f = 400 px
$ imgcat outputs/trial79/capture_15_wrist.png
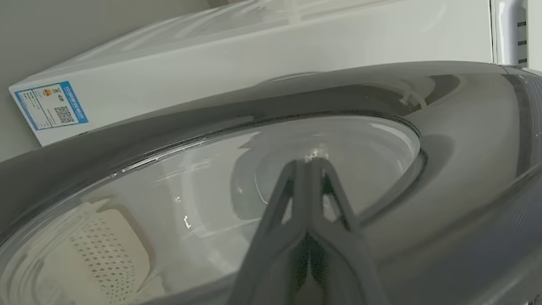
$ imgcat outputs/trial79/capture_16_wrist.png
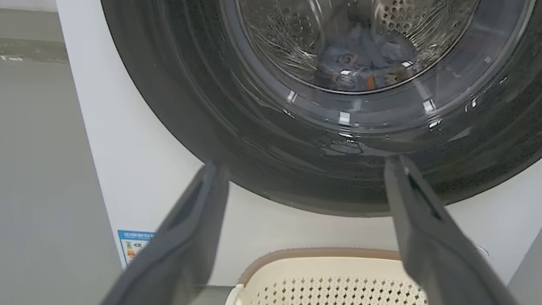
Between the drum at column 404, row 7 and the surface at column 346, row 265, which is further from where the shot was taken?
the surface at column 346, row 265
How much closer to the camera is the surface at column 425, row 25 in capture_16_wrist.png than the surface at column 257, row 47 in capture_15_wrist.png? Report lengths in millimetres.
80 mm
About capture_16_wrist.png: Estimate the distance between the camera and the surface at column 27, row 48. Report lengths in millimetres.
929 mm
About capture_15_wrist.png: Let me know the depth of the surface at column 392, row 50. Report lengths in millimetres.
401 mm
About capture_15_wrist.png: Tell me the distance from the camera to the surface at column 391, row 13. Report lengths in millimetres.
383 mm
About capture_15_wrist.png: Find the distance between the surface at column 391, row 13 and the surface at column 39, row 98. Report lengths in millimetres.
469 mm
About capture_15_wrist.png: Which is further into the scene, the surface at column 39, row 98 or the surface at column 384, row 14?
the surface at column 39, row 98
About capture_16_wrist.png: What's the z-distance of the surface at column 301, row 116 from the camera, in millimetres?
405 mm
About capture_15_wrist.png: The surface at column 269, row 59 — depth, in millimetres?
451 mm
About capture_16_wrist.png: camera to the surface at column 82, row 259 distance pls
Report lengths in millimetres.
581 mm
